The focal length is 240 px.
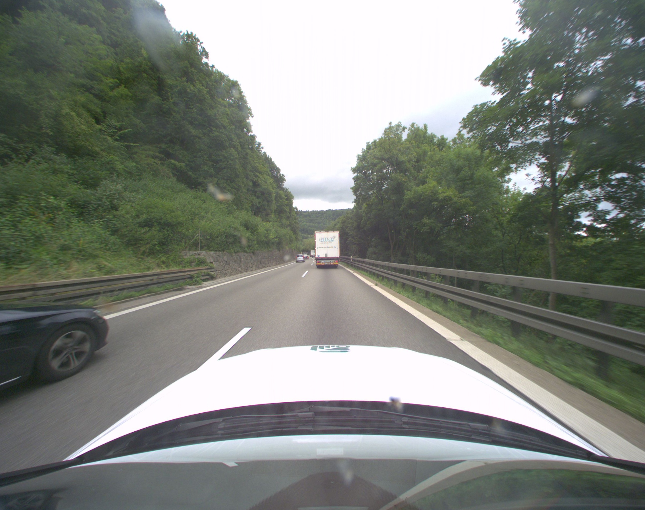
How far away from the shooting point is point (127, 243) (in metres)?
12.0

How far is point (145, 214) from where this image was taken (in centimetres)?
1284

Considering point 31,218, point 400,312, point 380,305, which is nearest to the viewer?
point 400,312

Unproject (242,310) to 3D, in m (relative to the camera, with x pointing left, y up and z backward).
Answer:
(2.29, -1.53, -6.56)

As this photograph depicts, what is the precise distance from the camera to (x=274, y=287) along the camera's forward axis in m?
11.2

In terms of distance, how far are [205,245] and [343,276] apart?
30.4ft

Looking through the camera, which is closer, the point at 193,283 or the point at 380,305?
the point at 380,305

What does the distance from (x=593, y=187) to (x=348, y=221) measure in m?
47.6

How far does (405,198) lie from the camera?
1786 centimetres

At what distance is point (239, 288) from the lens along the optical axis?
1092 cm

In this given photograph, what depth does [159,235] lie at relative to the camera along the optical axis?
12798mm

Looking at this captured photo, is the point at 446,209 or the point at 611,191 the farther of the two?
the point at 446,209

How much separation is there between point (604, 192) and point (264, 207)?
5330cm

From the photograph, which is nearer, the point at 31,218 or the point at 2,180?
the point at 31,218

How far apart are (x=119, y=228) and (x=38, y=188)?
343cm

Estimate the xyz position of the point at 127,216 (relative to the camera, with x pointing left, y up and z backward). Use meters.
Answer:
(9.45, 1.72, -11.44)

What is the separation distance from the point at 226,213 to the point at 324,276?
11514 millimetres

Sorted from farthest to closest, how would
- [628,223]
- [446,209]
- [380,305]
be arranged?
[446,209], [628,223], [380,305]

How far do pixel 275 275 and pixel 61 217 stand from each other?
11299 millimetres

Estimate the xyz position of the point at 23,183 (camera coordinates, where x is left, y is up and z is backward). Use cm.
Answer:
(1195, 273, -950)

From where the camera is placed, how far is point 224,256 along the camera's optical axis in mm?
16854

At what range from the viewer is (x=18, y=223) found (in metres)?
8.32

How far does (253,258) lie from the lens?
928 inches
